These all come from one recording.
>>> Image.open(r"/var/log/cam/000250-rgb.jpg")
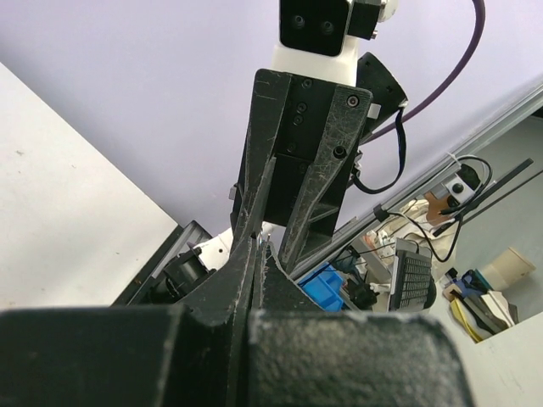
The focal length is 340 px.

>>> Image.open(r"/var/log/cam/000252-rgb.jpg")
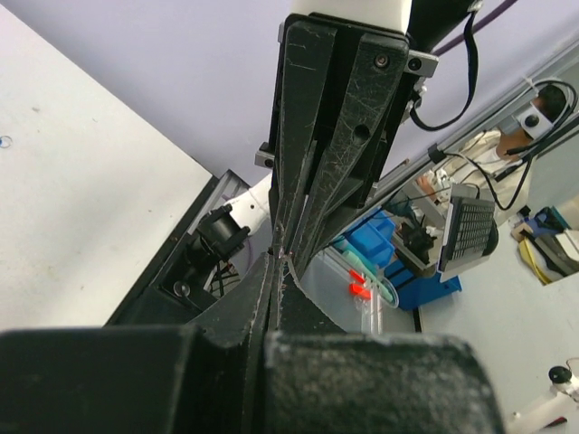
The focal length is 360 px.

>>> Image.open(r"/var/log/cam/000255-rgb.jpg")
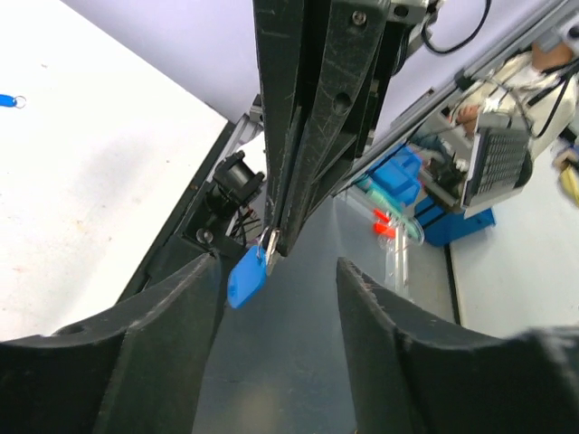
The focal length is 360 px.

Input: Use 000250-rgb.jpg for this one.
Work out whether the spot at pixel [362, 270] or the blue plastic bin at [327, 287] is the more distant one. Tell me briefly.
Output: The spot at pixel [362, 270], by depth.
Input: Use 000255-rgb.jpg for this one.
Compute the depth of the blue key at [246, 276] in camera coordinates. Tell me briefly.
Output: Looks like 16.5 cm.
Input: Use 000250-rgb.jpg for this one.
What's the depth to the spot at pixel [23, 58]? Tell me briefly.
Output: 78.0 cm or so.
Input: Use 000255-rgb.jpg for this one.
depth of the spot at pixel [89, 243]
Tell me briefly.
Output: About 51.8 cm.
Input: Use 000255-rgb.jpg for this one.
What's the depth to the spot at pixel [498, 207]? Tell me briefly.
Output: Approximately 266.5 cm.
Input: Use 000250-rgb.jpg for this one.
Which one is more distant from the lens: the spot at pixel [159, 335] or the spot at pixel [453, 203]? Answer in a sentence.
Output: That would be the spot at pixel [453, 203].
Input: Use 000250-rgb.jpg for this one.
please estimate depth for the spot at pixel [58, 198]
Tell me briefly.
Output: Depth: 62.2 cm.
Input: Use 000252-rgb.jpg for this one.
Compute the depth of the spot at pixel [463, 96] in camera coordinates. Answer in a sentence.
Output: I'd estimate 68.4 cm.
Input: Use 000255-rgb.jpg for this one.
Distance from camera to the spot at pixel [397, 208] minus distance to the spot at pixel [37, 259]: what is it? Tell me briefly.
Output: Around 64.1 cm, I think.
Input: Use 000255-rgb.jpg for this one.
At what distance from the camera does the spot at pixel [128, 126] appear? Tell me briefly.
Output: Somewhere near 65.9 cm.
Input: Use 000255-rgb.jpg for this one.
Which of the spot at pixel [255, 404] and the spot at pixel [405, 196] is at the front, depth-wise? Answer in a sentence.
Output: The spot at pixel [255, 404] is closer to the camera.
